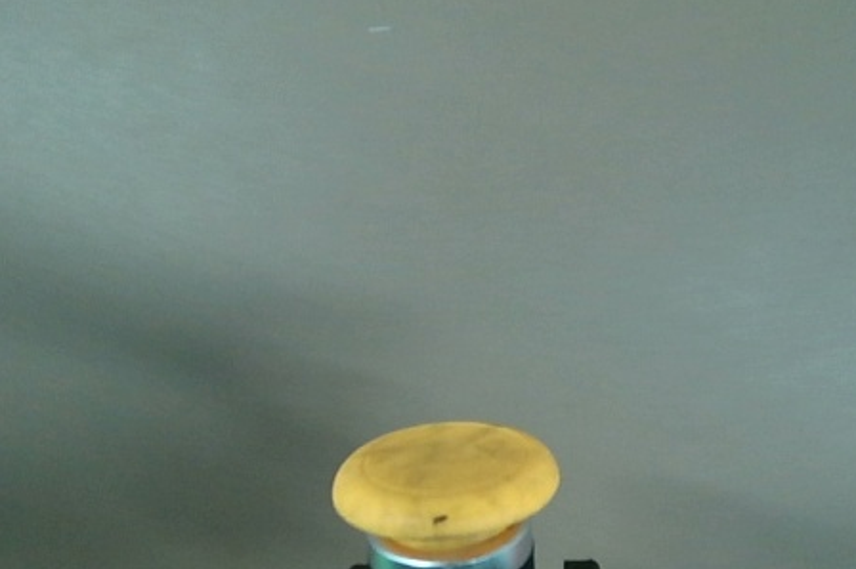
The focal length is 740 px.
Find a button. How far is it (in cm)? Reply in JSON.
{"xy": [444, 485], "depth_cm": 12.1}
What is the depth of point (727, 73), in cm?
28.7
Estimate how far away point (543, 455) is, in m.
0.133
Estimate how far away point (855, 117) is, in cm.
28.7
